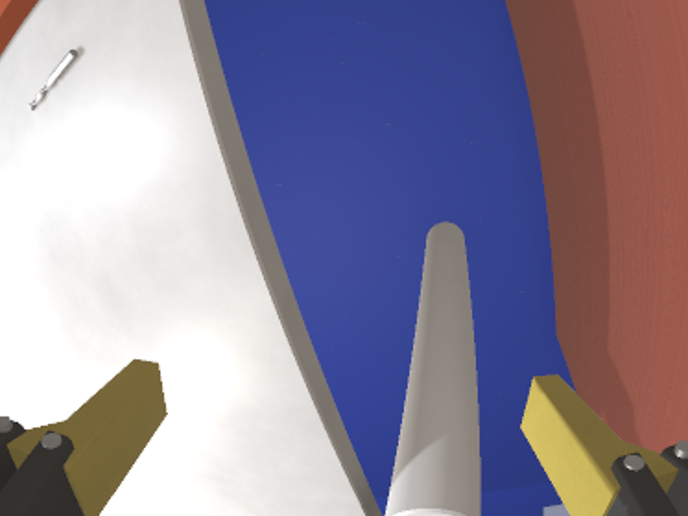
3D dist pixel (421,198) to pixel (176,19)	30.7 in
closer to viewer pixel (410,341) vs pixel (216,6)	pixel (216,6)
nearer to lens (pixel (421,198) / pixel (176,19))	pixel (176,19)
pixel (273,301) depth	10.6 in
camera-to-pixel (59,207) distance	11.3 in
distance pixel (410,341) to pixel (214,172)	37.1 in
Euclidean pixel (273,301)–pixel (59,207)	7.9 in
